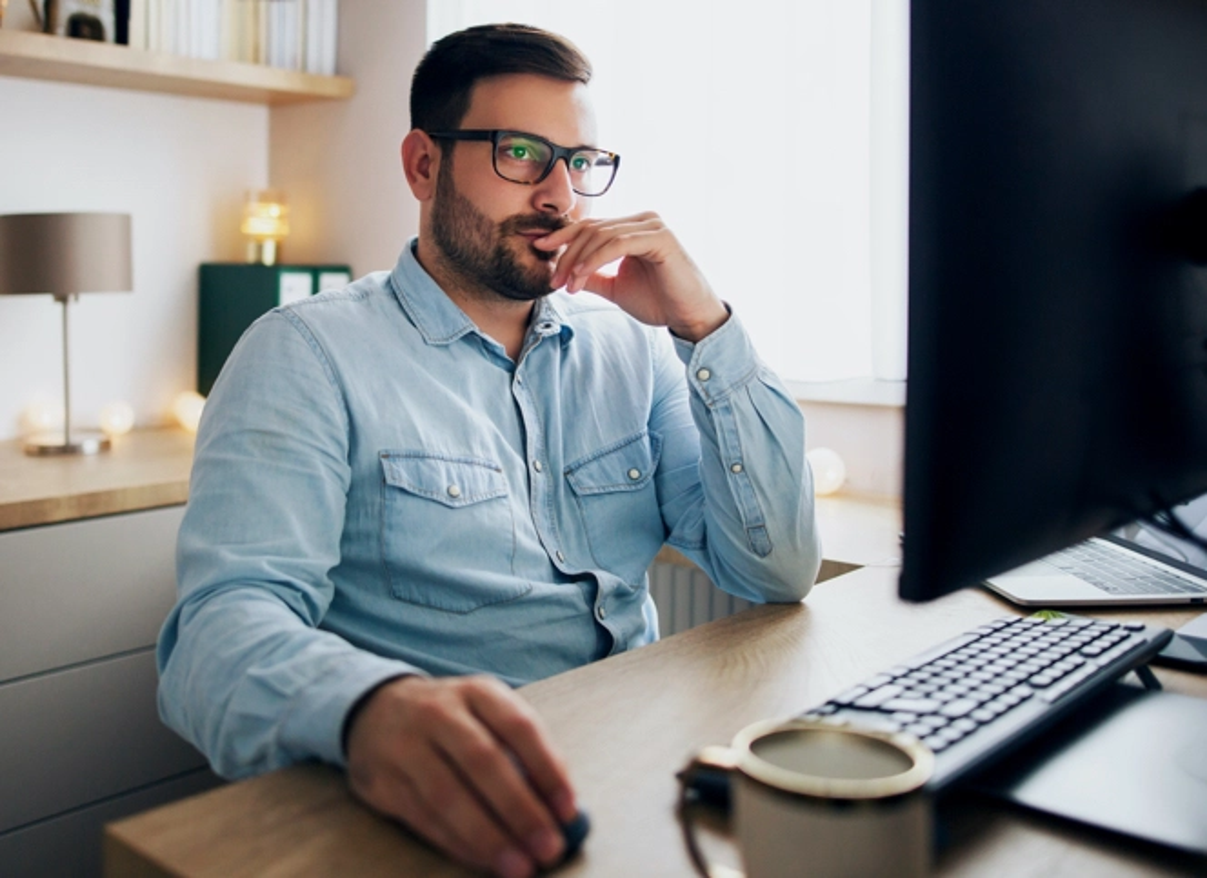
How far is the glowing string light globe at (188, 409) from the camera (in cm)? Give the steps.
Edges: (195, 391), (184, 429)
True span ~ 9.1 cm
Span in pixels = sqrt((195 - 184)**2 + (429 - 391)**2) = 40 px
Focal length ~ 1210 px
Distance = focal length * true span / span in pixels = 1210 * 9.1 / 40 = 275.3 cm
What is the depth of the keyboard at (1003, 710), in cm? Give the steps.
Edges: (806, 714), (1168, 631)
True span ~ 24.7 cm
Span in pixels = sqrt((1168 - 806)**2 + (714 - 631)**2) = 371 px
Distance = focal length * true span / span in pixels = 1210 * 24.7 / 371 = 80.6 cm
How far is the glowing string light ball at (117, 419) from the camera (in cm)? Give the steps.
Edges: (117, 401), (117, 437)
True span ~ 7.8 cm
Span in pixels = 437 - 401 = 36 px
Distance = focal length * true span / span in pixels = 1210 * 7.8 / 36 = 262.2 cm
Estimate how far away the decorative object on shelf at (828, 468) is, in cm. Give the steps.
Edges: (825, 447), (825, 496)
True span ~ 9.1 cm
Span in pixels = 496 - 447 = 49 px
Distance = focal length * true span / span in pixels = 1210 * 9.1 / 49 = 224.7 cm
